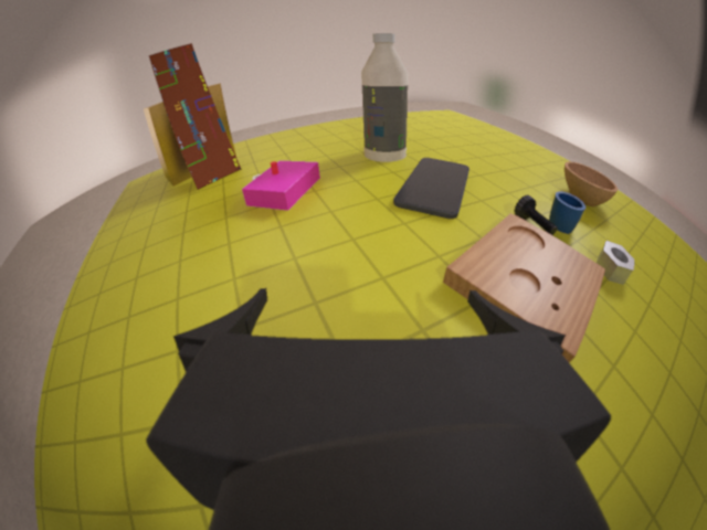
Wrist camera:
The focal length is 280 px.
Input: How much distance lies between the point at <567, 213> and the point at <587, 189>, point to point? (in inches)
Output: 4 inches.
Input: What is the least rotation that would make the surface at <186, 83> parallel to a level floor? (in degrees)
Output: 63°.
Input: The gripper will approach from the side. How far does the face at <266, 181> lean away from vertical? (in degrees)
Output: 90°.
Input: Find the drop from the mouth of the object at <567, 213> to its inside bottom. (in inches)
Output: 1 inch.
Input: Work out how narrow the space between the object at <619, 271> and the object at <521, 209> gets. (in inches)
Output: 2 inches.
